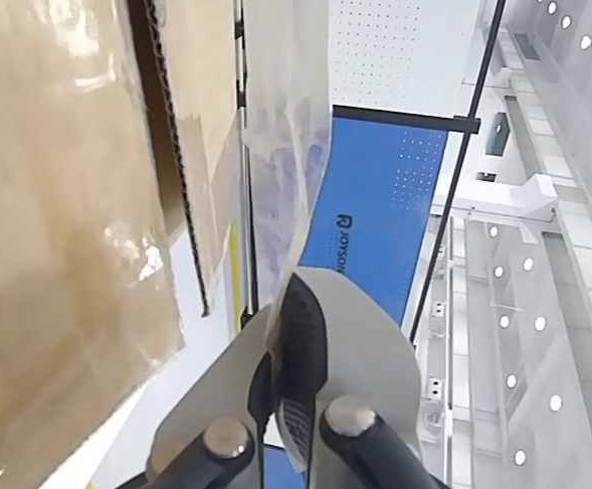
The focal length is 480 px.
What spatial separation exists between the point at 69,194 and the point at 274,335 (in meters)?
0.055

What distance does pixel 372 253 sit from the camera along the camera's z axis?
275.8 centimetres

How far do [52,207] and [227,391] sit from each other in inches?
2.15

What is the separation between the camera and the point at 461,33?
2068 mm

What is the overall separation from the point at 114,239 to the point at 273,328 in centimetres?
4.9

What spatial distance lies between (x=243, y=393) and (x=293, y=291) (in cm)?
2.5

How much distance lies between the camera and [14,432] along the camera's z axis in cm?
10.3

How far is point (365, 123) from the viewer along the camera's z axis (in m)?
2.373

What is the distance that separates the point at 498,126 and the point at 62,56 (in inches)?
307.13

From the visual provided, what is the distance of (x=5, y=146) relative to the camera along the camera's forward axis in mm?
91

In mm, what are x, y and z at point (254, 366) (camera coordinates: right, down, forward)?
(-9, 26, 99)

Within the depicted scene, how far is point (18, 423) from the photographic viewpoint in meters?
0.103

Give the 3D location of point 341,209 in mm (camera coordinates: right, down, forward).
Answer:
(228, -165, 2664)

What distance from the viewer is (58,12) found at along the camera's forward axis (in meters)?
0.098

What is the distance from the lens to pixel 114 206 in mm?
122

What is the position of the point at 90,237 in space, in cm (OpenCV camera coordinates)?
(-5.0, -0.1, 11.6)

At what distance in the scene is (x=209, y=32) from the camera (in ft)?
0.597

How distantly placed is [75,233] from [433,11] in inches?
88.55
